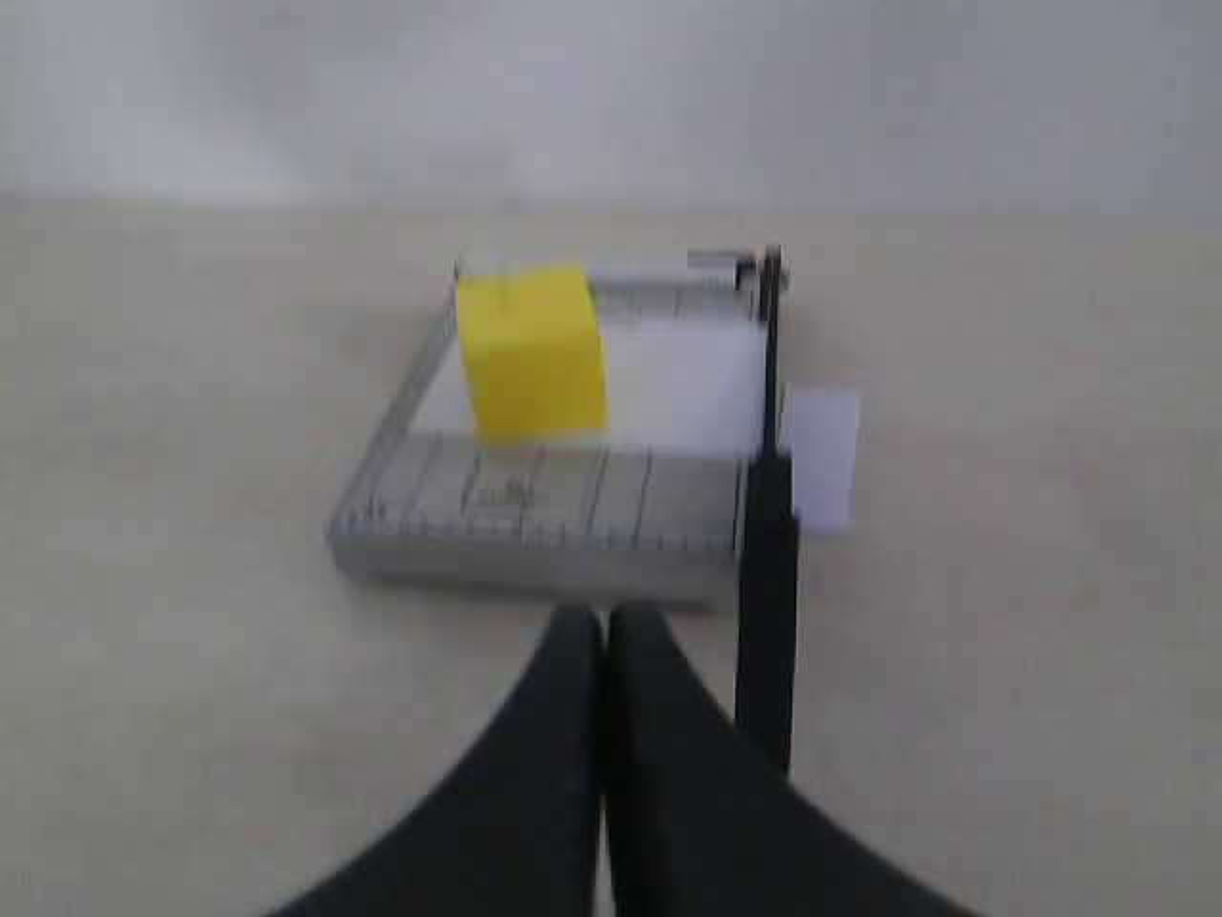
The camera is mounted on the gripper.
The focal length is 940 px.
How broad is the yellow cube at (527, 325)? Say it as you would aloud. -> two inches
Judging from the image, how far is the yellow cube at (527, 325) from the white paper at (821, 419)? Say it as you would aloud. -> seven inches
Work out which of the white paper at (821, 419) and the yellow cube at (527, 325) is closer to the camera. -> the yellow cube
